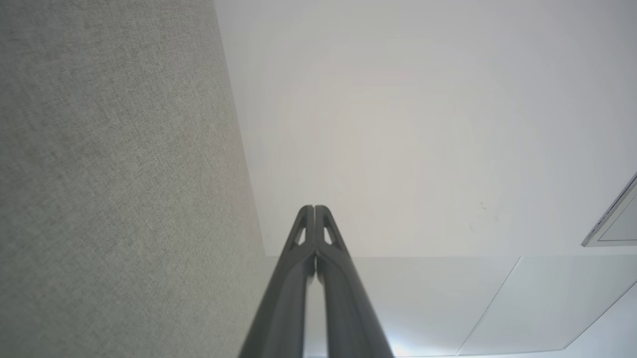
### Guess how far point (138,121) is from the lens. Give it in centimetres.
17.7 cm.

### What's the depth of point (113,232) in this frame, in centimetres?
15.6 cm.

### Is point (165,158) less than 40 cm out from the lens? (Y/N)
Y.

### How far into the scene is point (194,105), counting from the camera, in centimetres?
25.3 cm.

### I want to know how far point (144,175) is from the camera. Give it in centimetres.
18.3 cm.

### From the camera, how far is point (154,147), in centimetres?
19.2 cm.

